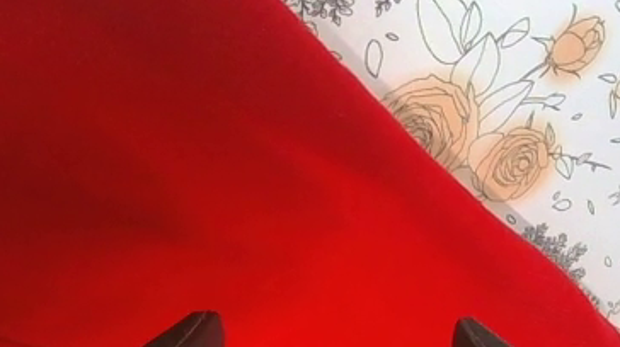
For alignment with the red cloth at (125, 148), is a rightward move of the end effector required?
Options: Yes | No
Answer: No
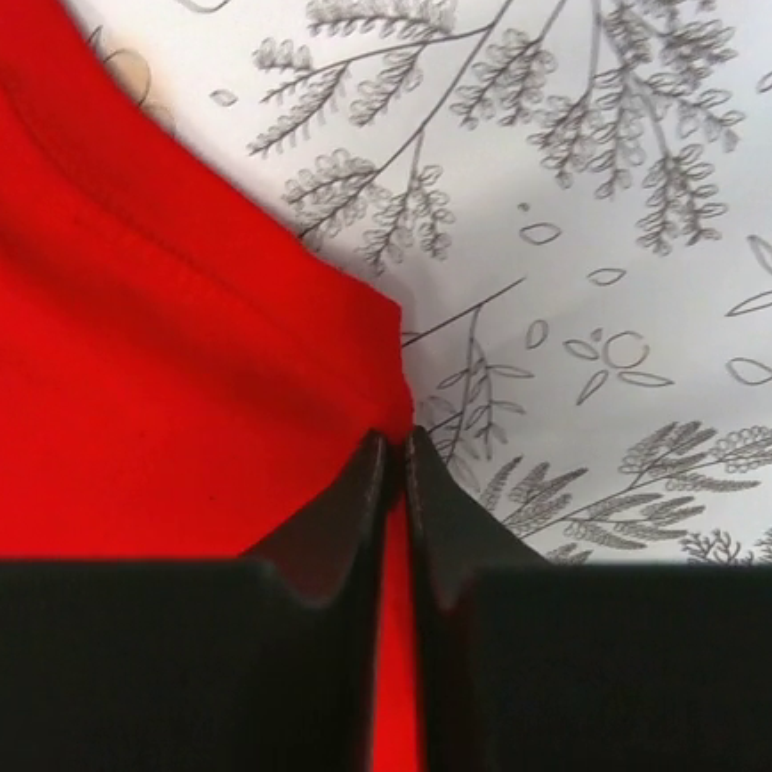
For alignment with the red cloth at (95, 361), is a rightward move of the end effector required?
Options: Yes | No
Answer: No
